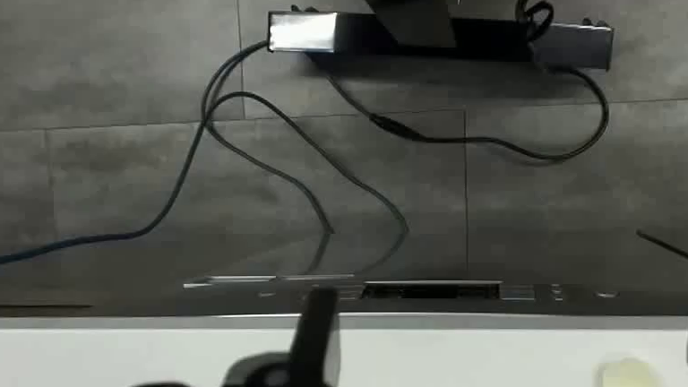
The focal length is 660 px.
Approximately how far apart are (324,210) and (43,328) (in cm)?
85.6

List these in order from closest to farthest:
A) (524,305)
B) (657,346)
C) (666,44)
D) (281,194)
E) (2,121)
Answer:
1. (657,346)
2. (524,305)
3. (666,44)
4. (281,194)
5. (2,121)

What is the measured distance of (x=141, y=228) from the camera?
4.836ft

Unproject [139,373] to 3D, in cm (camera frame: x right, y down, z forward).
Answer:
(-16.3, 14.4, 53.2)

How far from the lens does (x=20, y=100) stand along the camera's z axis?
4.969 feet

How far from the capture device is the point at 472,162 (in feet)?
4.31

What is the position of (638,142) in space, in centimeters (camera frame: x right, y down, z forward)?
(57.3, -9.9, 124.8)

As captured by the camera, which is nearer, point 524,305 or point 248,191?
point 524,305

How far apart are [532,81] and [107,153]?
91.4 centimetres

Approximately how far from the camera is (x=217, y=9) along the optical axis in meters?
1.40

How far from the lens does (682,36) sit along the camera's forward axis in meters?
1.22

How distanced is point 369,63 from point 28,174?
80.5 cm

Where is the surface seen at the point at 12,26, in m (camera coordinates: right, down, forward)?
(-0.711, -0.358, 1.504)

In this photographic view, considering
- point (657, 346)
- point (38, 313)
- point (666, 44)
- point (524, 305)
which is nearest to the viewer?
point (657, 346)

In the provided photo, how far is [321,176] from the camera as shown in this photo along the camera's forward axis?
137.6 cm

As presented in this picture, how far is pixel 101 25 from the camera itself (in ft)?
4.78

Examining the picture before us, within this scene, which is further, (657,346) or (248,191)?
(248,191)

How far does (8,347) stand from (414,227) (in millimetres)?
894

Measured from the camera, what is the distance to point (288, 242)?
1383 mm

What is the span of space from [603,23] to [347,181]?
577mm

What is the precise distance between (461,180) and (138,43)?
2.420ft

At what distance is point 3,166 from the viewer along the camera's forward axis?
153.9 cm

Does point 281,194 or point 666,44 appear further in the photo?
point 281,194
